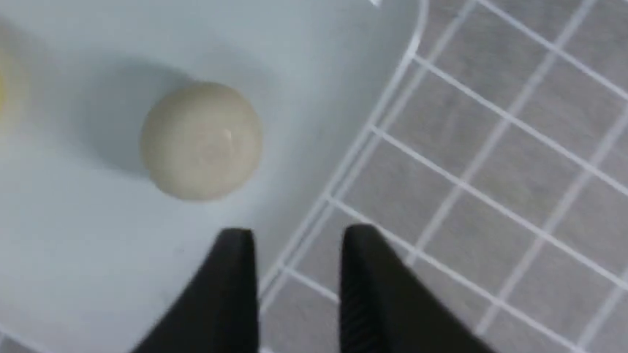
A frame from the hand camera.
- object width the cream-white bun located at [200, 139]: 0.050 metres.
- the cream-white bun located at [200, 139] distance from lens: 0.261 metres.
